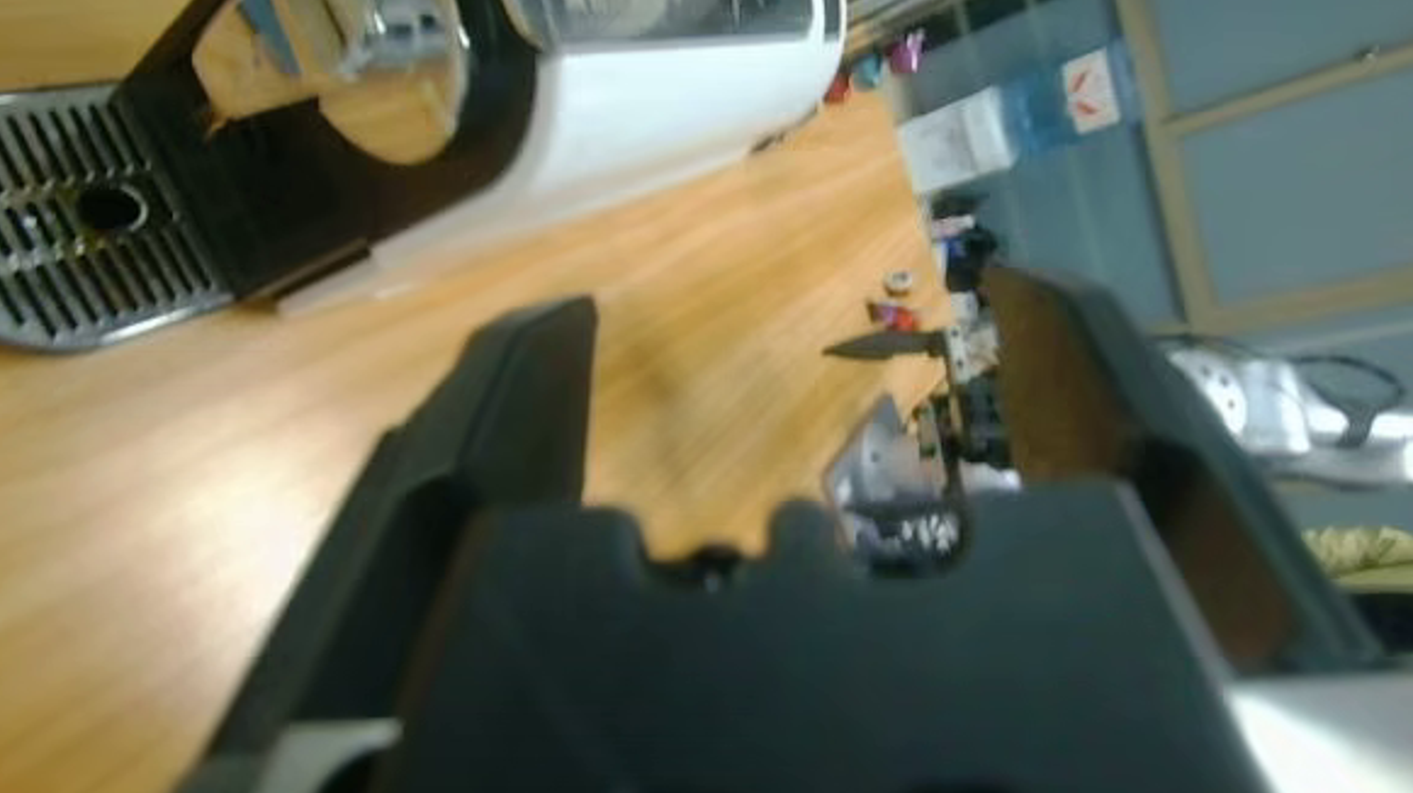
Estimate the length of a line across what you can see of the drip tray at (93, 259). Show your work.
True size ≈ 8.9 cm
Edge pixels: (104, 86), (104, 341)
Size in the image = 341 - 86 = 255 px
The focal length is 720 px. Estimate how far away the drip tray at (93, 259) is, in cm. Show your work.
Distance from the camera = focal length * true size / size in the image = 720 * 8.9 / 255 = 25.1 cm
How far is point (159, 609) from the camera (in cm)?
25.3
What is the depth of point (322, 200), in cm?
22.6
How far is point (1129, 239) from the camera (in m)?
2.354
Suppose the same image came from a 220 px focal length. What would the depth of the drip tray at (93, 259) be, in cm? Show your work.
Distance from the camera = focal length * true size / size in the image = 220 * 8.9 / 255 = 7.7 cm
